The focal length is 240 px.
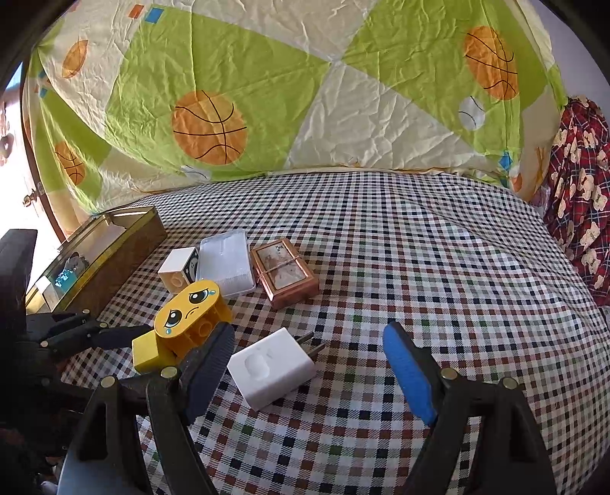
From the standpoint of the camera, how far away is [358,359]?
14.7 cm

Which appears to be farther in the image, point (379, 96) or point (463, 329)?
point (379, 96)

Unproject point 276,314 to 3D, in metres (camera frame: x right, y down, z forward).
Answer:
(-0.025, 0.042, 0.184)

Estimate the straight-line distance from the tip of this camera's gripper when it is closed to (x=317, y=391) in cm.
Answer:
4.5

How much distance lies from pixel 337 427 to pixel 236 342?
96mm

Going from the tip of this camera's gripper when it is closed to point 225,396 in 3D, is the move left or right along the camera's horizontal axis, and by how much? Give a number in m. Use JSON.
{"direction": "left", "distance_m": 0.056}

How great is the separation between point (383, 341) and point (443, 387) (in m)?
0.047

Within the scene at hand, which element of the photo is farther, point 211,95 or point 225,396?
point 211,95

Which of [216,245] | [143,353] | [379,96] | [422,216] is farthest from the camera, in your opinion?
[379,96]

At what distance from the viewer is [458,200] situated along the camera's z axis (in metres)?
0.292

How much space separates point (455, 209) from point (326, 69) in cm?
29.5

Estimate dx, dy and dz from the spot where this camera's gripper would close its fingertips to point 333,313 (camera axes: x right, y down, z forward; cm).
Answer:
(1.9, 0.4, 5.1)

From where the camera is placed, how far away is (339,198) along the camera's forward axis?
33.1 cm

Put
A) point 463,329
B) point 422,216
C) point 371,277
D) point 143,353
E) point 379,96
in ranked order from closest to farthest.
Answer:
1. point 143,353
2. point 463,329
3. point 371,277
4. point 422,216
5. point 379,96

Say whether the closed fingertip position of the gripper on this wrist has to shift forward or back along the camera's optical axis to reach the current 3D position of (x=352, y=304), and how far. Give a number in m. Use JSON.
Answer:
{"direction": "forward", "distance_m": 0.056}

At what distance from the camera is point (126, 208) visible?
311mm

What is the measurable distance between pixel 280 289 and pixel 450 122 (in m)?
0.398

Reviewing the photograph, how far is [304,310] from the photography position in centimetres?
18.5

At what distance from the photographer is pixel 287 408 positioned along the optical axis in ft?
0.406

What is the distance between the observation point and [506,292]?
0.164 m

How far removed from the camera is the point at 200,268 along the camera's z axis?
0.206m

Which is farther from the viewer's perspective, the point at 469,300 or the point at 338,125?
the point at 338,125

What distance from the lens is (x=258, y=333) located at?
0.172 metres

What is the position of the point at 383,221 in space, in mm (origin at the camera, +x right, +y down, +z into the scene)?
(93, -50, 275)

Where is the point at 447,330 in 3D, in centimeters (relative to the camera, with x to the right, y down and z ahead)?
(10.7, 5.3, 15.1)

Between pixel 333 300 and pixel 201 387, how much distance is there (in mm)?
134

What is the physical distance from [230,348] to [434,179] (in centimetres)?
40.7
